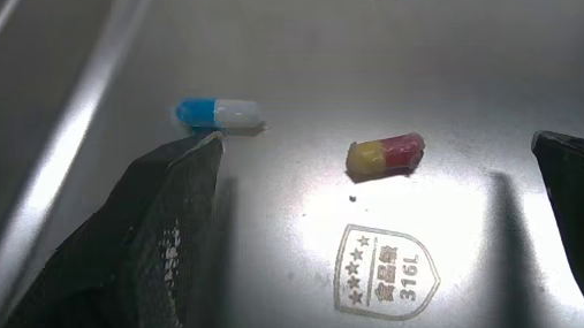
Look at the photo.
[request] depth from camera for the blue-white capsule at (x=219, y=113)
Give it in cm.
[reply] About 12.0 cm.
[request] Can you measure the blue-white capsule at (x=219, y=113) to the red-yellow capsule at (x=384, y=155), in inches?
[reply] About 1.8 in.
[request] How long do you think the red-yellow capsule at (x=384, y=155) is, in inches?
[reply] About 0.8 in.
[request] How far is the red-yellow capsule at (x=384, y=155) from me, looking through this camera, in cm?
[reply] About 11.5 cm.
